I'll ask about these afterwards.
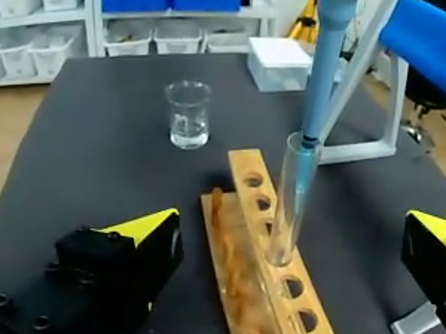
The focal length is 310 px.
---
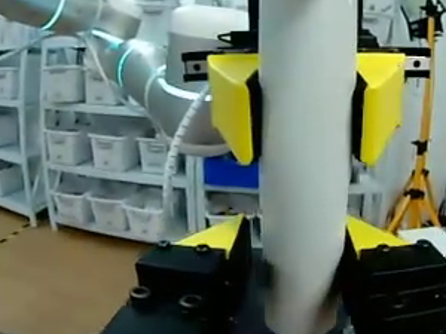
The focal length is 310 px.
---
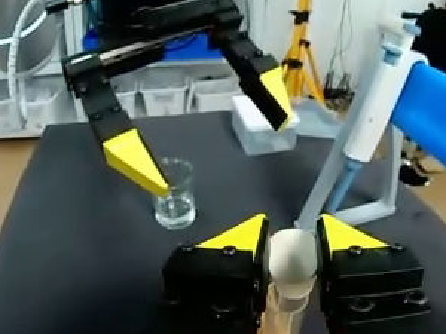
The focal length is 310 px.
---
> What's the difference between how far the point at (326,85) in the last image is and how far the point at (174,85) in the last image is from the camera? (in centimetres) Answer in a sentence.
The point at (326,85) in the last image is farther by 52.1cm.
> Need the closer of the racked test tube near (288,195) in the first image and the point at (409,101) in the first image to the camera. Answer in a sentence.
The racked test tube near (288,195) in the first image is the nearer one.
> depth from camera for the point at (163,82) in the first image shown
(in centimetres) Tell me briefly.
About 61.5cm from the camera.
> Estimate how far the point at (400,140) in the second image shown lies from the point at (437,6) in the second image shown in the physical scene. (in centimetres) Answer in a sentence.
I get 113.0cm.
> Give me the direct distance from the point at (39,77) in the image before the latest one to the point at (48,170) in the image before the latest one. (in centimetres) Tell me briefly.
Estimated: 74.5cm.
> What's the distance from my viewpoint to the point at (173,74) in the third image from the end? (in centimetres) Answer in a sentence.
I'd estimate 63.6cm.
